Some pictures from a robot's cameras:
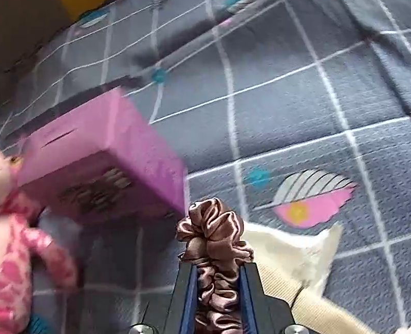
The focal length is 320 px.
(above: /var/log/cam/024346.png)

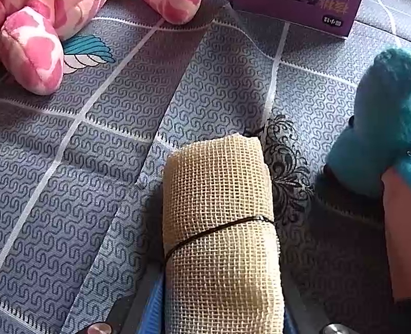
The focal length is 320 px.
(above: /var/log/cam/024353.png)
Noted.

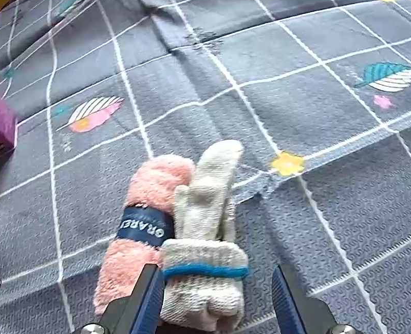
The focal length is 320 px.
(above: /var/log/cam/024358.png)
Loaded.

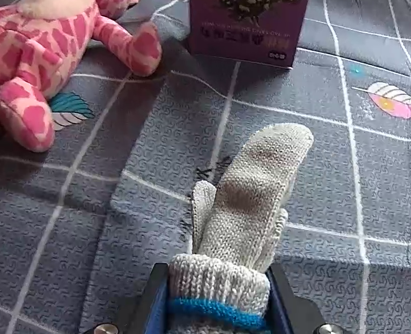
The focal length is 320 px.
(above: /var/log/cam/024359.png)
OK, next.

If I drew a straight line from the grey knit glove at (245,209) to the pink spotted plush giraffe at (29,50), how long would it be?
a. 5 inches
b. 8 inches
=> b. 8 inches
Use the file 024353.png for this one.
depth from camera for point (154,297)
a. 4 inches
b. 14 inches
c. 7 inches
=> a. 4 inches
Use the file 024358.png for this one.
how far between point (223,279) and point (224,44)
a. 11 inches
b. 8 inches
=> a. 11 inches
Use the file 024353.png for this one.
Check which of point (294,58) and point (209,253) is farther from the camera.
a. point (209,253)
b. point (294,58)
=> b. point (294,58)
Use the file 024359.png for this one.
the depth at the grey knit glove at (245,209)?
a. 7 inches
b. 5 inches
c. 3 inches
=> b. 5 inches
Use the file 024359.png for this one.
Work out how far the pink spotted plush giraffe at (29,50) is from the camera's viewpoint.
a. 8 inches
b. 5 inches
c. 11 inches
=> a. 8 inches
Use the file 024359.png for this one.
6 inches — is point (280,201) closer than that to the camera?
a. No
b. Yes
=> b. Yes
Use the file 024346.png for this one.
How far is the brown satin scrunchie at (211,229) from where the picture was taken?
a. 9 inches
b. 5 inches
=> b. 5 inches
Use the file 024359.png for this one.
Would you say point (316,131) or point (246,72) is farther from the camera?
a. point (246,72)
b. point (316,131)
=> a. point (246,72)
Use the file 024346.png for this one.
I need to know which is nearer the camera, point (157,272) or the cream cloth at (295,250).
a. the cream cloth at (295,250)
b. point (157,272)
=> a. the cream cloth at (295,250)
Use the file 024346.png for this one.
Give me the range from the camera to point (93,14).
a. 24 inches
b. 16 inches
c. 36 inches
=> a. 24 inches
